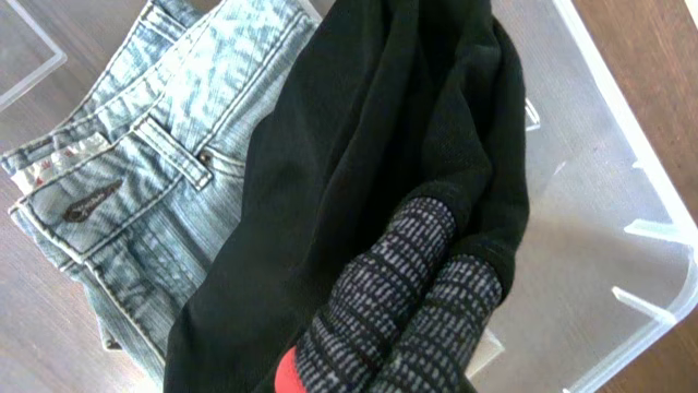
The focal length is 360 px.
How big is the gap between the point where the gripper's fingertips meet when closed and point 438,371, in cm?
3.5

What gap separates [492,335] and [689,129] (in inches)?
9.75

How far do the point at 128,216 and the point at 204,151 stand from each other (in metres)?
0.05

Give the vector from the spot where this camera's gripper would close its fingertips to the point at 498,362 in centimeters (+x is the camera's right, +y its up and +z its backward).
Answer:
(13.3, -11.1, -21.1)

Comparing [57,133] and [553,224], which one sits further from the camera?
[553,224]

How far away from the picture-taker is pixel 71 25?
222 mm

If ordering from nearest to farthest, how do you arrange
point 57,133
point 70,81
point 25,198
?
point 25,198
point 57,133
point 70,81

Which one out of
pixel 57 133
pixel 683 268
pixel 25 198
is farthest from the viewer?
pixel 683 268

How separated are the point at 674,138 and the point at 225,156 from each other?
36.9cm

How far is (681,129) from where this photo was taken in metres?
0.30

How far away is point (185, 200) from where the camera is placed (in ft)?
0.68

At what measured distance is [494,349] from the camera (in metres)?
0.30

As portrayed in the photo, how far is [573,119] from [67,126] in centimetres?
35.3

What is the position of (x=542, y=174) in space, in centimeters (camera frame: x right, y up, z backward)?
(16.0, 1.7, -28.7)

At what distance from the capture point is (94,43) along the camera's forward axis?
226mm

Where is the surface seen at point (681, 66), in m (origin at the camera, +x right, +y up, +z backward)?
(0.281, 0.108, -0.295)

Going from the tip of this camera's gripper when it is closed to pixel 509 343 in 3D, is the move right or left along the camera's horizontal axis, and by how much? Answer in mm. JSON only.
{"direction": "right", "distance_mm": 142}

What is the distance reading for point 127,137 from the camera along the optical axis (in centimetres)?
20.1

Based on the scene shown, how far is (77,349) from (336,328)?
0.899 feet

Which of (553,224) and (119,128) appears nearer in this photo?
(119,128)

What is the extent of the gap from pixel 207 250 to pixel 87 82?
13.8 centimetres

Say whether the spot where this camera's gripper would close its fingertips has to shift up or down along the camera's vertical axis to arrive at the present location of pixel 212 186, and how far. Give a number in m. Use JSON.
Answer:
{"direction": "up", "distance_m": 0.040}

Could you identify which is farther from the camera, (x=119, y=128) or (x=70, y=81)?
(x=70, y=81)

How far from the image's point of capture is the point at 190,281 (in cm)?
20.3

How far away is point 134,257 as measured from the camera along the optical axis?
0.626ft

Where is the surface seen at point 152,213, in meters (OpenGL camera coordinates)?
(-0.110, -0.010, -0.199)

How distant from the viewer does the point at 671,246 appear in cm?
31.7
